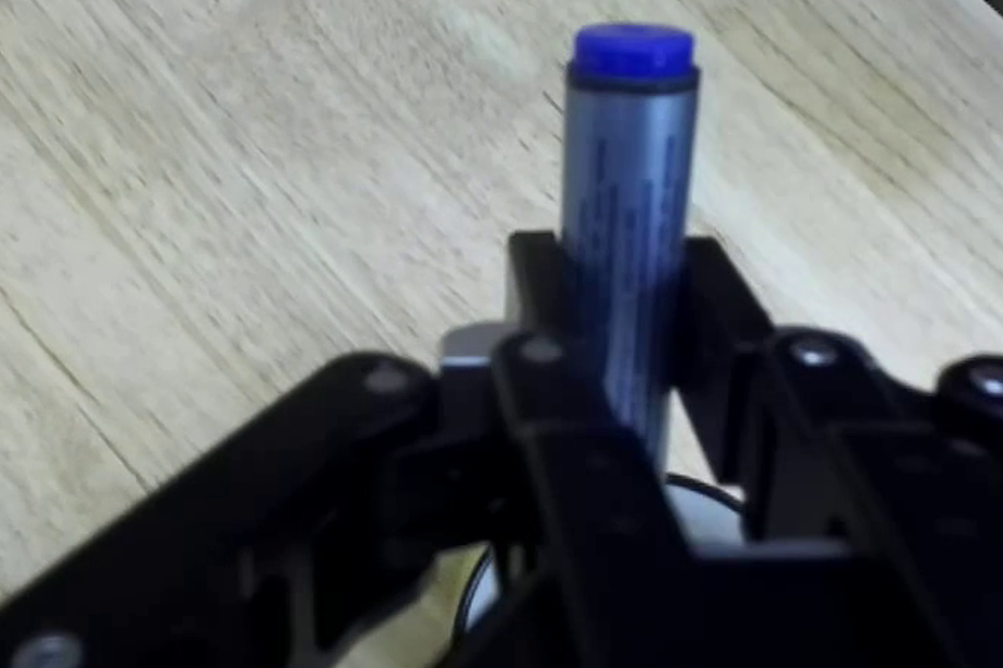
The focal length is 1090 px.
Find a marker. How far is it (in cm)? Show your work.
Position in the image: (630, 157)
Opposite edges: (562, 242), (682, 253)
Span in pixels = sqrt((682 - 562)^2 + (253 - 242)^2) = 121 px
Real span: about 1.7 cm
Distance = focal length * real span / span in pixels = 1090 * 1.7 / 121 = 15.3 cm
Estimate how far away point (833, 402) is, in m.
0.12
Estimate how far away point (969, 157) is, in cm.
39.3
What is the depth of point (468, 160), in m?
0.39
